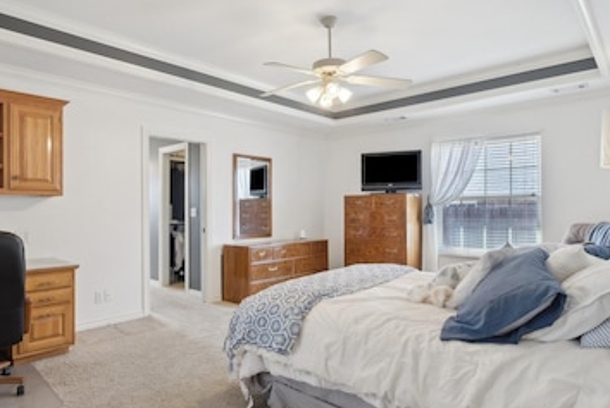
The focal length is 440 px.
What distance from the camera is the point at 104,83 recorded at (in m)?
4.03

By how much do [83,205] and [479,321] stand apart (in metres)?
3.62

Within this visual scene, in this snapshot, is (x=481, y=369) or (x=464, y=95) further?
(x=464, y=95)

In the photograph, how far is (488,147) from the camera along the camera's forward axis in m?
5.85

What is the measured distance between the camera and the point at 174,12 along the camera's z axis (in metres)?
3.14

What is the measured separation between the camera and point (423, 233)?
6.22 metres

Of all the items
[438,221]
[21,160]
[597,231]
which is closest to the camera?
[21,160]

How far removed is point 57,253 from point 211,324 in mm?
1675

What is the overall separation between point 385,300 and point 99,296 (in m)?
3.02

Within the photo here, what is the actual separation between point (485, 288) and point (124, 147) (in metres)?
3.68

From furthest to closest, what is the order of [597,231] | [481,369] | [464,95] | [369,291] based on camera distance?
[464,95] > [597,231] > [369,291] > [481,369]

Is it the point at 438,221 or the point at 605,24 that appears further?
the point at 438,221

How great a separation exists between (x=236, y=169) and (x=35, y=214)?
8.75 ft

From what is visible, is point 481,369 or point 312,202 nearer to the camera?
point 481,369

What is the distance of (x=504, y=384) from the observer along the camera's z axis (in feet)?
5.84

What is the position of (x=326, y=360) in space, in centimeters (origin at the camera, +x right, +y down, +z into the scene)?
(9, 78, 221)

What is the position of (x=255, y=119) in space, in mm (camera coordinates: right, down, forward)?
(-717, -1146, 5949)

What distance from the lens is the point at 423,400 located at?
75.1 inches

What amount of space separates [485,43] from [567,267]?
8.61 feet

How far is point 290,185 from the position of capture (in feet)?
22.0

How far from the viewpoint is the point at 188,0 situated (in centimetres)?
298

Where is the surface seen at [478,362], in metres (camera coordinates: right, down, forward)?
(0.66, 0.63, 1.85)

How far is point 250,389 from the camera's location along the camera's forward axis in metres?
2.61
